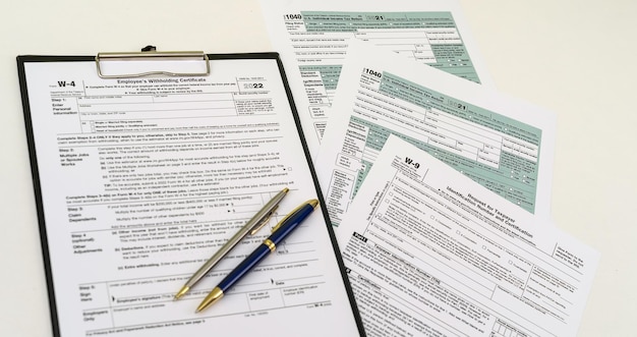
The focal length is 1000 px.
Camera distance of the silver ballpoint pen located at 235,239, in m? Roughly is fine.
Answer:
0.82 m
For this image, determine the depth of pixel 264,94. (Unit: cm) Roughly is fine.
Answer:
91 cm
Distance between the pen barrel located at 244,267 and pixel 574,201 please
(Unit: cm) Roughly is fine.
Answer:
36 cm
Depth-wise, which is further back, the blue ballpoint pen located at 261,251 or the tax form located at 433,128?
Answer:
The tax form
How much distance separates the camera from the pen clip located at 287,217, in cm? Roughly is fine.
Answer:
85 cm
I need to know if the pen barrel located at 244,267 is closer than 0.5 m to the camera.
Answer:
No
